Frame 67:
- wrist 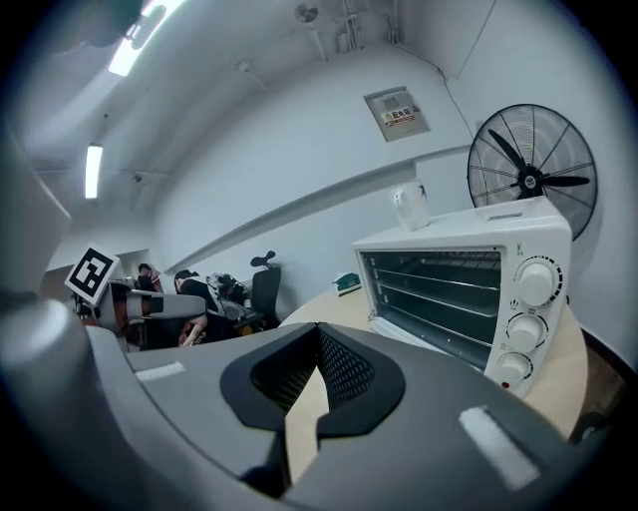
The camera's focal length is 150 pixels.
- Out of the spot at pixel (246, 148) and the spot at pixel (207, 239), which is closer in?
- The spot at pixel (246, 148).
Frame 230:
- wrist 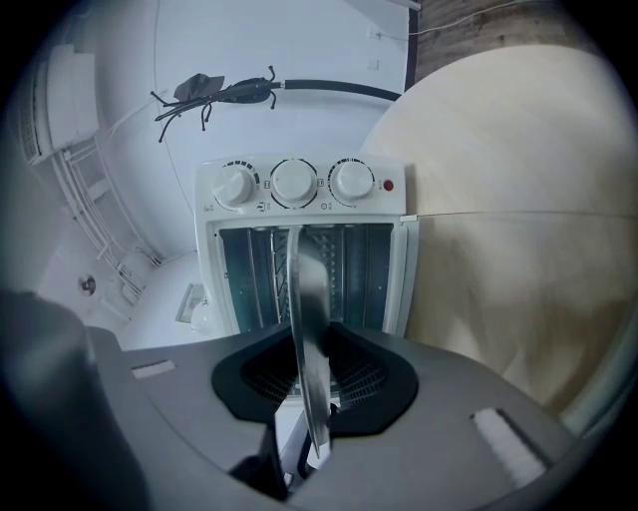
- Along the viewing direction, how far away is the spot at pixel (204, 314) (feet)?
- Roughly 0.7 feet.
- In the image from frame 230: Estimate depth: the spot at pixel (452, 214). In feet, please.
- Roughly 0.4 feet.
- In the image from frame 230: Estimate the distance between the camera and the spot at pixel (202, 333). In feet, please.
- Roughly 0.6 feet.
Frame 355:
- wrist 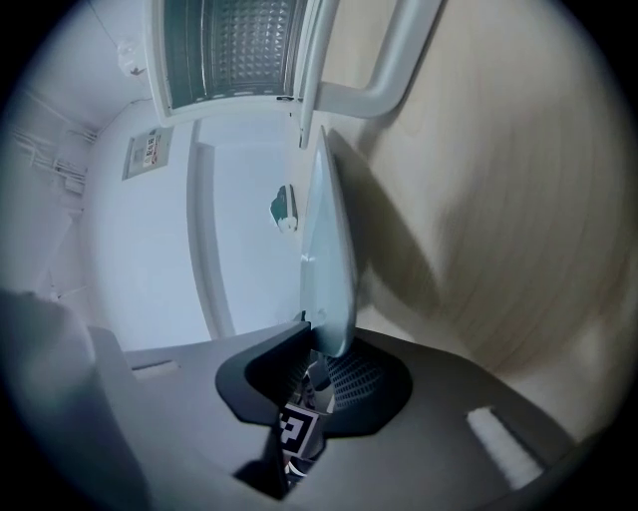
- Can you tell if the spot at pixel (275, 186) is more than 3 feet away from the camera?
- Yes.
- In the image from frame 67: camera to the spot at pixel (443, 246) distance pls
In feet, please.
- Roughly 0.6 feet.
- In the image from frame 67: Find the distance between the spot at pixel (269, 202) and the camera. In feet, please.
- Roughly 4.7 feet.
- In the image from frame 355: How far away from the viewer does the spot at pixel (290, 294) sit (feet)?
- Roughly 4.1 feet.
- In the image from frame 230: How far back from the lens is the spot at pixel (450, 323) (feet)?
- Roughly 0.4 feet.
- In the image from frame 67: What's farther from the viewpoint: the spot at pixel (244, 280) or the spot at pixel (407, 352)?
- The spot at pixel (244, 280).
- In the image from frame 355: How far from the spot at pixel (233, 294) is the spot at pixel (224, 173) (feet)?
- Roughly 3.2 feet.
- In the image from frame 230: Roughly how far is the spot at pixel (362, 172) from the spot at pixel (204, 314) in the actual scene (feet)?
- Roughly 1.1 feet.
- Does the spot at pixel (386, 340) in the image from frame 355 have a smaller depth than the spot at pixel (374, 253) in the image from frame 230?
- Yes.
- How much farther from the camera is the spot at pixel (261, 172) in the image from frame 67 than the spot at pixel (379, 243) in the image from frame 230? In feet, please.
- 3.9 feet.
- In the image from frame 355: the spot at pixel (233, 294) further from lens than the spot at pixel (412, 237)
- Yes.
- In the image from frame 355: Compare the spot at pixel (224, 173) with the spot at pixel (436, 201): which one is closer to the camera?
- The spot at pixel (436, 201).
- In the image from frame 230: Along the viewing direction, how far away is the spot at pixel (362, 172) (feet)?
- Roughly 0.4 feet.
